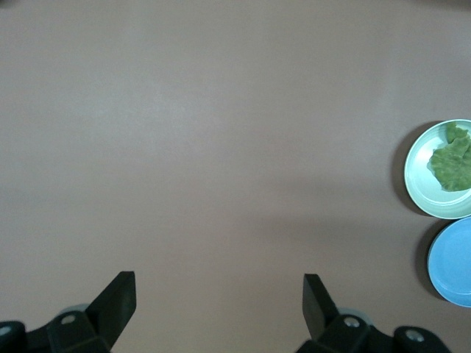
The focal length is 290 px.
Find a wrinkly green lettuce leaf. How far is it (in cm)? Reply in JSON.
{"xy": [450, 161], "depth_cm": 56.3}
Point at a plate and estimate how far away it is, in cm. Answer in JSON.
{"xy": [449, 264], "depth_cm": 59.7}
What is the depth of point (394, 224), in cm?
59.9
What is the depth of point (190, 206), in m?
0.598
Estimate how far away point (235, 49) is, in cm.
56.5
